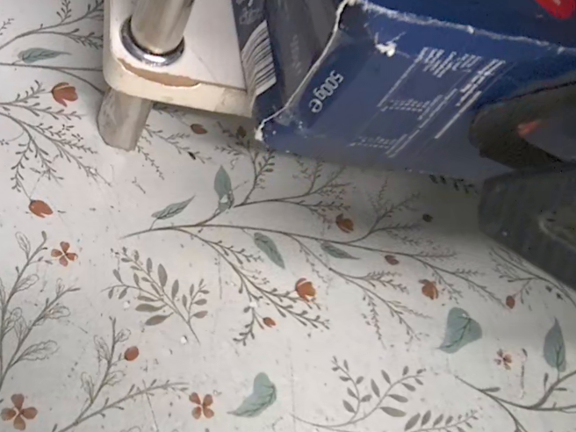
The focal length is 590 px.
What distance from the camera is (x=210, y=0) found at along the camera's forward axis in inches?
12.05

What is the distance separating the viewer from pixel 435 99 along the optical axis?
261 mm

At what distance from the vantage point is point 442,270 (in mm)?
383

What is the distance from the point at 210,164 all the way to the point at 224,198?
2.1 centimetres

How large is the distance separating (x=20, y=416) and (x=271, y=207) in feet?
0.580

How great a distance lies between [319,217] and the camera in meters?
0.360

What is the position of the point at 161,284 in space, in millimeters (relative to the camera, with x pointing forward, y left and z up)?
(288, 62, -31)

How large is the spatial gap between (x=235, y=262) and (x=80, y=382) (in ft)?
0.343

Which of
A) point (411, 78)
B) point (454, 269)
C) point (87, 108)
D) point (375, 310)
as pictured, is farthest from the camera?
point (454, 269)

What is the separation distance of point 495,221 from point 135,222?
0.168 meters

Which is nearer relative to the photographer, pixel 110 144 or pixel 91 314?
pixel 91 314

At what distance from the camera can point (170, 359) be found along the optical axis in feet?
0.889

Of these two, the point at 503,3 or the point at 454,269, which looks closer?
the point at 503,3

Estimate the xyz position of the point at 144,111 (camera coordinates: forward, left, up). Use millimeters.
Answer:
(297, 72, 49)

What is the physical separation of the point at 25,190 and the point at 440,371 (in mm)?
230

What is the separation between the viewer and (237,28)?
0.993ft

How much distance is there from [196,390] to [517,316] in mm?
202

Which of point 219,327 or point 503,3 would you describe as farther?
point 219,327

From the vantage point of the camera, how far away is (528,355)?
0.379m

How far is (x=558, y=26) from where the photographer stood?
0.271m

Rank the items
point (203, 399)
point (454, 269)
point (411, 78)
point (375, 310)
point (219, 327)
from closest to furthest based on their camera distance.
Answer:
point (411, 78) → point (203, 399) → point (219, 327) → point (375, 310) → point (454, 269)

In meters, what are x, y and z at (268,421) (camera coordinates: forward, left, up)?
(0.280, 0.010, -0.089)

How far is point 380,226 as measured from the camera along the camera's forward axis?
37.7 cm
